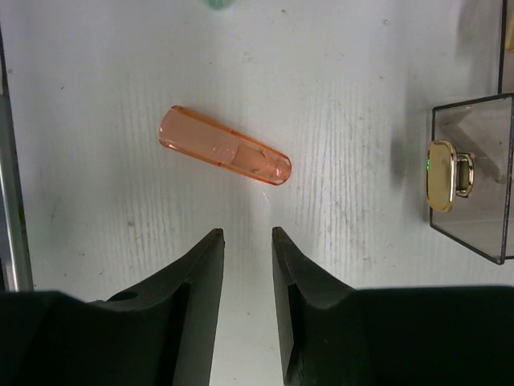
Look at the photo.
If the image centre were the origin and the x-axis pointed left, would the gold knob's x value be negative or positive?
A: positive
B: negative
B
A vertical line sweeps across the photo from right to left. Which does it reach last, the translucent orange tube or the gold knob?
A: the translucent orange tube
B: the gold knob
A
